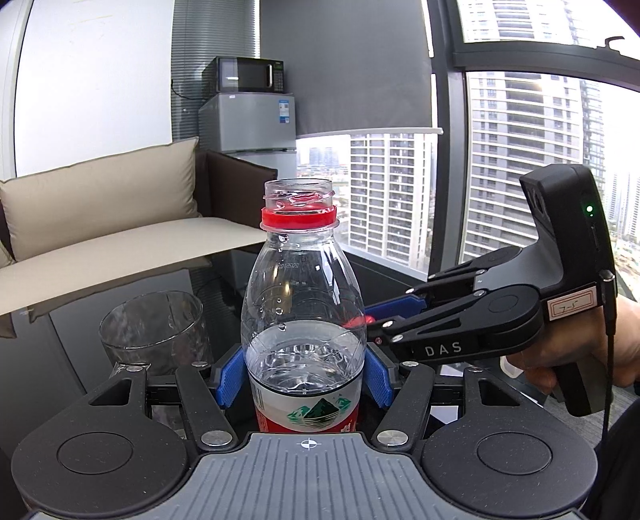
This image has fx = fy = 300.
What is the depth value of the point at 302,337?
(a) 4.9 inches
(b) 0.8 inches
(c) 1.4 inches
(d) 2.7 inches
a
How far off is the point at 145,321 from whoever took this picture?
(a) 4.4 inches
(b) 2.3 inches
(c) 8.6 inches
c
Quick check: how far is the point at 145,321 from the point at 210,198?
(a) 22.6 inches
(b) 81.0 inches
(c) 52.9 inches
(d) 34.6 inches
c
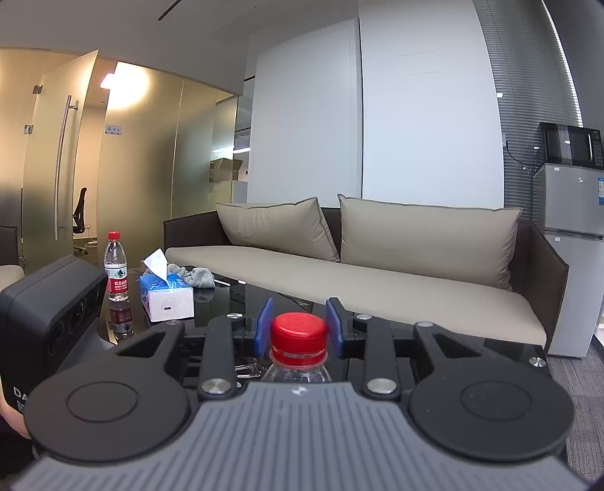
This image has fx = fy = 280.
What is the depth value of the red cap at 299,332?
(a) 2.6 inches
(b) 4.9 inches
b
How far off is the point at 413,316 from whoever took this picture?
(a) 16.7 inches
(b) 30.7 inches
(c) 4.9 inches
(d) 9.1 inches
b
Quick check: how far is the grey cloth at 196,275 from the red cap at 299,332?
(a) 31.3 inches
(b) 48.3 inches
a
